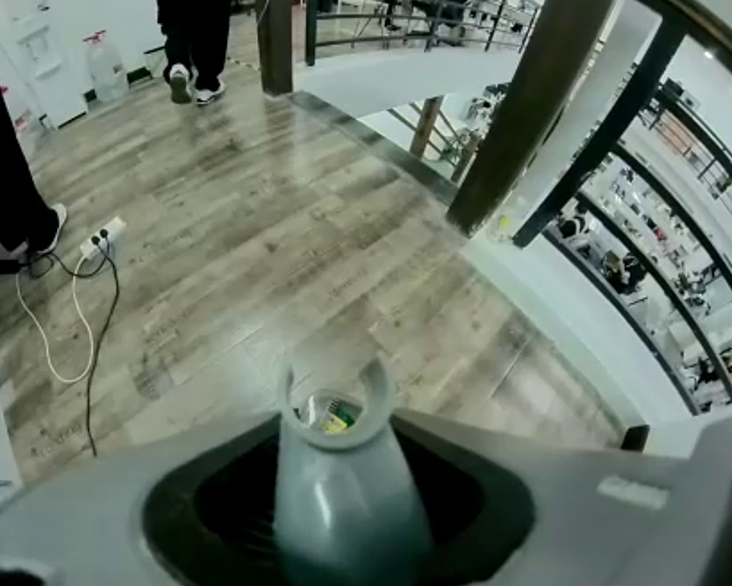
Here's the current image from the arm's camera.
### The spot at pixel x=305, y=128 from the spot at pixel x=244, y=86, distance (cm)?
~79.2cm

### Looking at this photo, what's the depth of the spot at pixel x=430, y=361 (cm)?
It's roughly 84.0cm from the lens.

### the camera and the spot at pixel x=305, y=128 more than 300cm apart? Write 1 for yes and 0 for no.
0

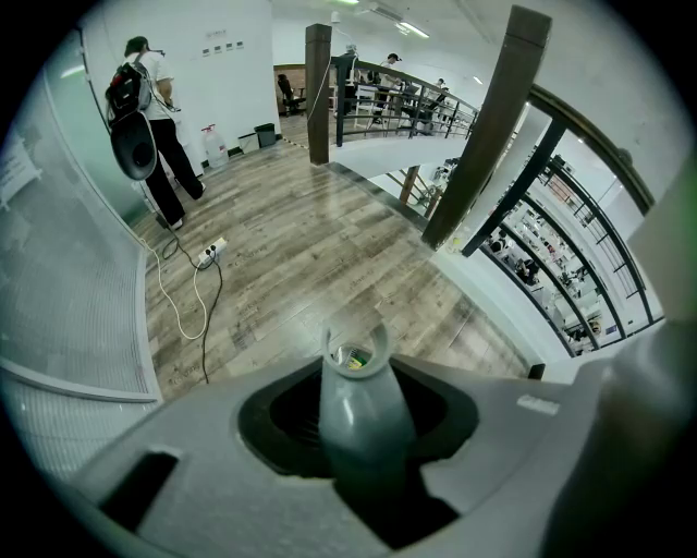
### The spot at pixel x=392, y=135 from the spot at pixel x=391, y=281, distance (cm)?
~267.6cm

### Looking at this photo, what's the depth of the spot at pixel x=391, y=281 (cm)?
It's roughly 91.8cm from the lens.

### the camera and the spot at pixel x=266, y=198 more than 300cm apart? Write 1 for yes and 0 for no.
0

